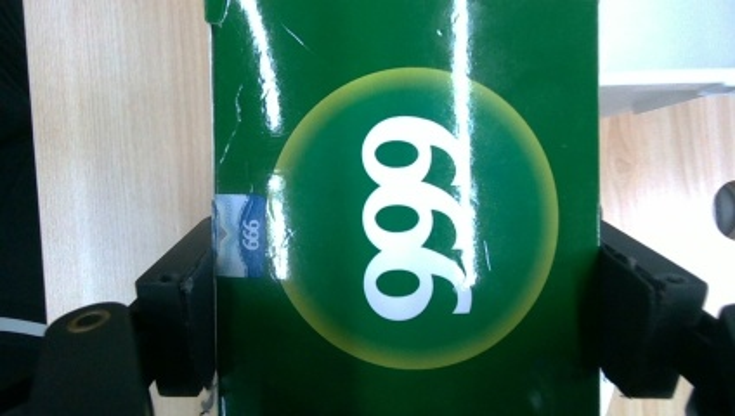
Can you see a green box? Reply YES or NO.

YES

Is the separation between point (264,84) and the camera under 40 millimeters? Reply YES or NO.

NO

